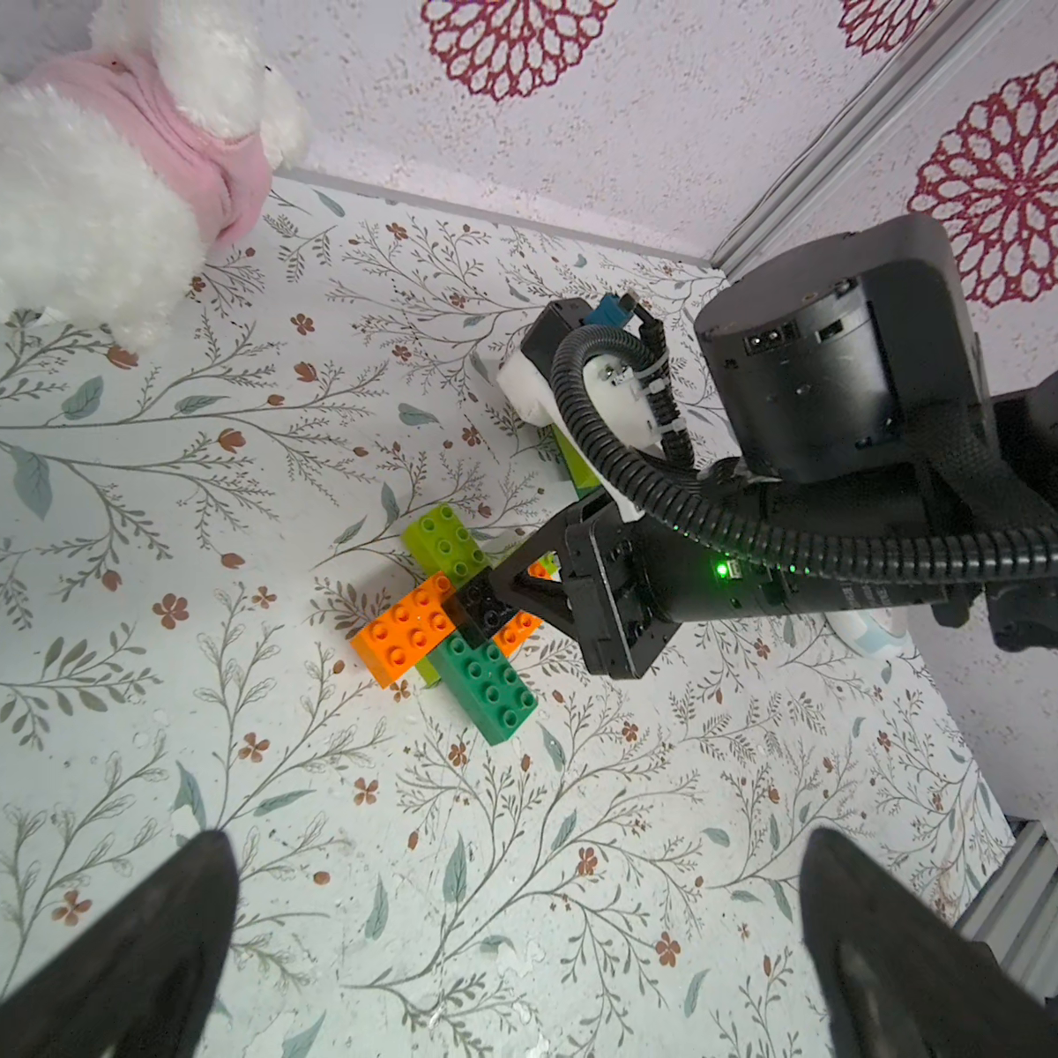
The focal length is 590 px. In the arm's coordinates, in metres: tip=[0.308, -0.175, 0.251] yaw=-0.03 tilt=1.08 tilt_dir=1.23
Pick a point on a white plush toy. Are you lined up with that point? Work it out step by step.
White plush toy: at (66, 189)
Going straight down, the gripper lands at: (274, 882)
Gap right in the picture ≈ -0.155 m
Gap up in the picture ≈ 0.252 m
Picture right, in the arm's axes = (cos(yaw), sin(yaw)) = (cos(-0.03), sin(-0.03)) = (1.000, -0.030)
Picture up, in the arm's axes = (-sin(yaw), cos(yaw)) = (0.030, 1.000)
Move = gap right × picture right + gap up × picture up = -0.155 × (1.000, -0.030) + 0.252 × (0.030, 1.000) = (-0.147, 0.257) m
Target = tip + move = (0.308, -0.175) + (-0.147, 0.257) = (0.161, 0.082) m
Length of the move = √((-0.147)² + 0.257²) = 0.296 m
Lined up (within 0.02 m)? 0.296 ≥ 0.02, so no
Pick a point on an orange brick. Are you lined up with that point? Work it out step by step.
Orange brick: at (413, 626)
Going straight down, the gripper lands at: (274, 882)
Gap right in the picture ≈ 0.045 m
Gap up in the picture ≈ 0.117 m
Picture right, in the arm's axes = (cos(yaw), sin(yaw)) = (cos(-0.03), sin(-0.03)) = (1.000, -0.030)
Picture up, in the arm's axes = (-sin(yaw), cos(yaw)) = (0.030, 1.000)
Move = gap right × picture right + gap up × picture up = 0.045 × (1.000, -0.030) + 0.117 × (0.030, 1.000) = (0.049, 0.116) m
Target = tip + move = (0.308, -0.175) + (0.049, 0.116) = (0.357, -0.059) m
Length of the move = √(0.049² + 0.116²) = 0.126 m
Lined up (within 0.02 m)? 0.126 ≥ 0.02, so no
